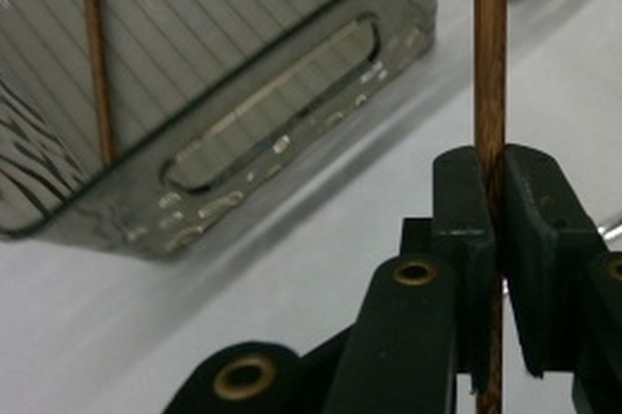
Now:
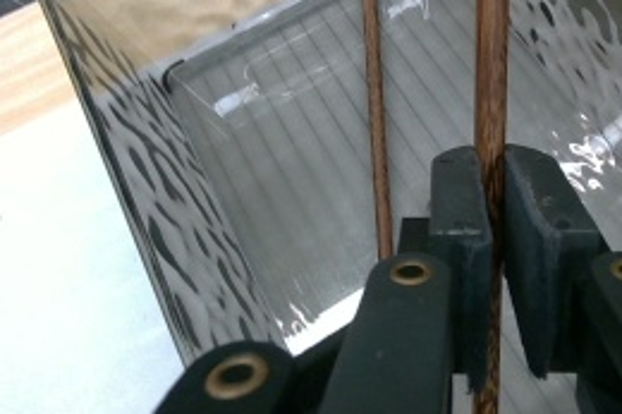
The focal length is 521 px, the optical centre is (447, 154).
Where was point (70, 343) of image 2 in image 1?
out of view
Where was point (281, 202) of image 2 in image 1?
out of view
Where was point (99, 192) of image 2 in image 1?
out of view
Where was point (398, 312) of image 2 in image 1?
on the gripper
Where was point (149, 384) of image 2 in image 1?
out of view
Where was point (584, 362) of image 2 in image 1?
on the gripper
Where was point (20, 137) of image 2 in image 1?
out of view
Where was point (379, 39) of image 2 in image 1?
out of view
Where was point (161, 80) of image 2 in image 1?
out of view
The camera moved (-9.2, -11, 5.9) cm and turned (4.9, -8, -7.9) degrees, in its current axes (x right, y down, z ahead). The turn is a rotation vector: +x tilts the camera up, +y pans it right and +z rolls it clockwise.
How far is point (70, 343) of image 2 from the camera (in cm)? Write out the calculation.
Match in image 1: out of view, so can't triangulate
Depth by eye ≈ 19.7 cm
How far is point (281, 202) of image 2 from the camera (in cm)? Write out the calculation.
Match in image 1: out of view, so can't triangulate
Depth by eye ≈ 21.4 cm
